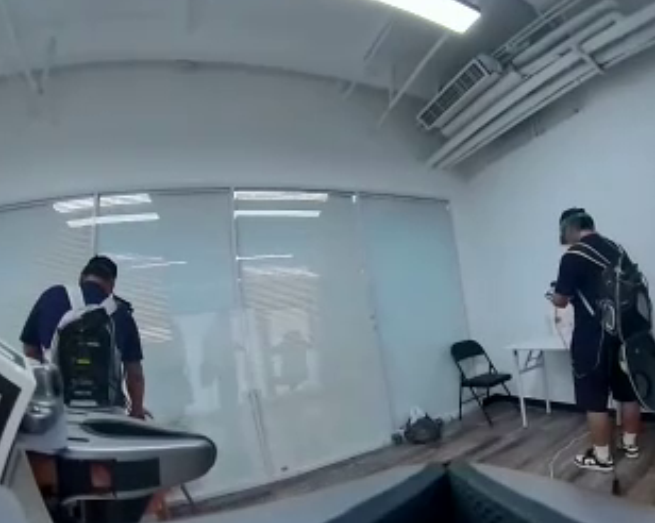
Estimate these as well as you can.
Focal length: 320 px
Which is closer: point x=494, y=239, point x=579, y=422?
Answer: point x=579, y=422
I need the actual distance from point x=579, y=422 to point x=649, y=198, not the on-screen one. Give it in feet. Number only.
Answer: 6.1
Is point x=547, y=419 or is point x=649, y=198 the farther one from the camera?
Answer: point x=547, y=419
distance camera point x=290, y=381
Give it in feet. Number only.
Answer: 8.5
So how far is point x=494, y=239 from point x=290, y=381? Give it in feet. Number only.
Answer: 7.7
